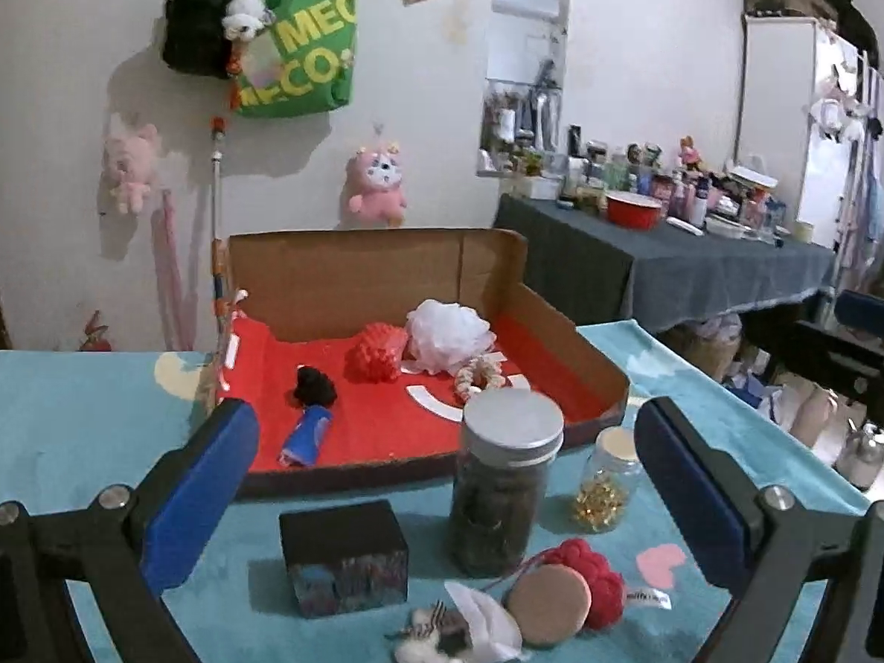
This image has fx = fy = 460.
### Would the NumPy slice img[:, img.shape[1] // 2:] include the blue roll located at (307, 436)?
No

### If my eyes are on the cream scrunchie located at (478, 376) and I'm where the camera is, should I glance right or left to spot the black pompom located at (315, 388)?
Left

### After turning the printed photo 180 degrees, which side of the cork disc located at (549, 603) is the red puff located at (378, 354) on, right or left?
Right

